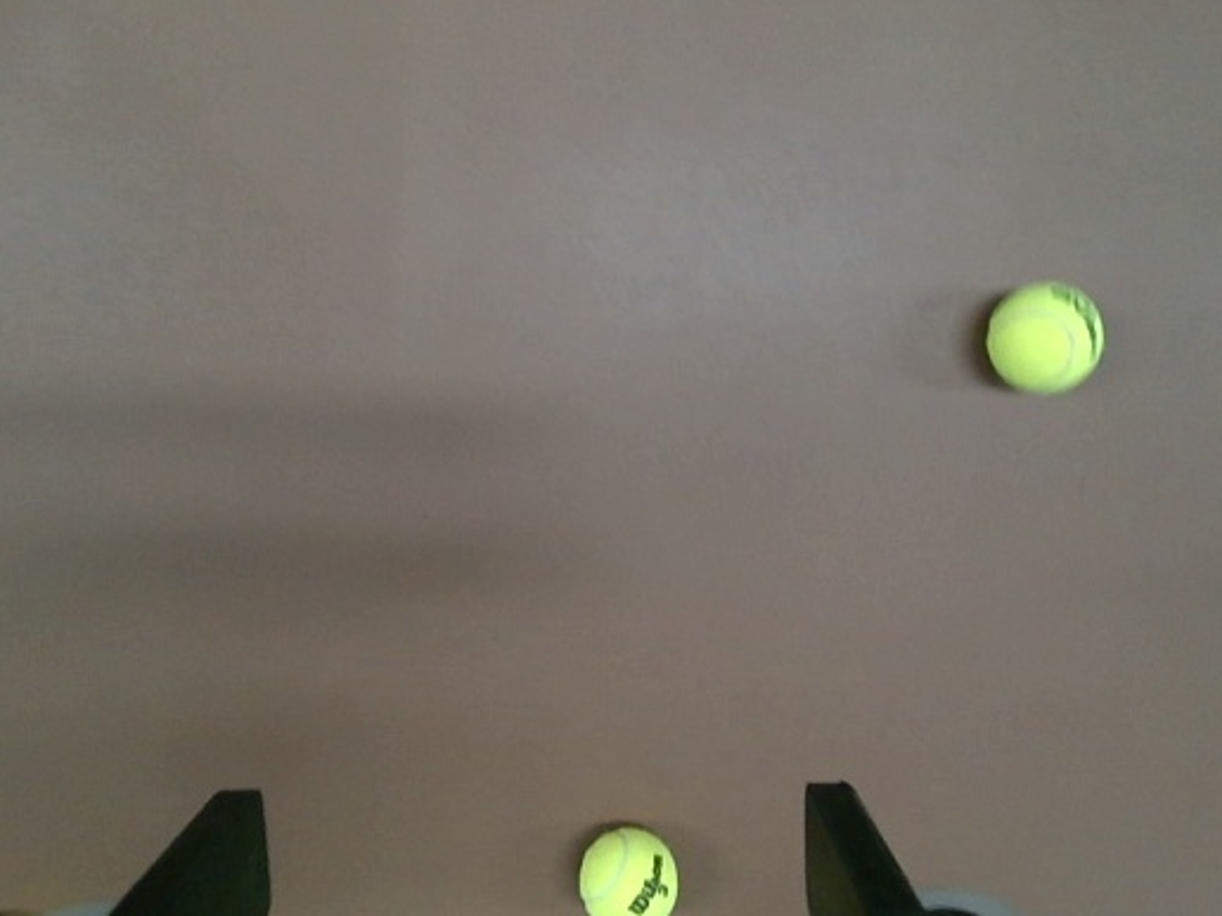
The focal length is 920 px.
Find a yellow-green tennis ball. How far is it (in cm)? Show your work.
Pixel: (1047, 325)
Endpoints: (1045, 282), (1045, 391)
Apparent span = 391 - 282 = 109 px
Real span ≈ 6.6 cm
Distance from the camera = focal length * real span / apparent span = 920 * 6.6 / 109 = 55.7 cm
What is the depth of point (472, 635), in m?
0.629
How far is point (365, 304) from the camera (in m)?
0.587
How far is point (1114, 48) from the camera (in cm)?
57.0
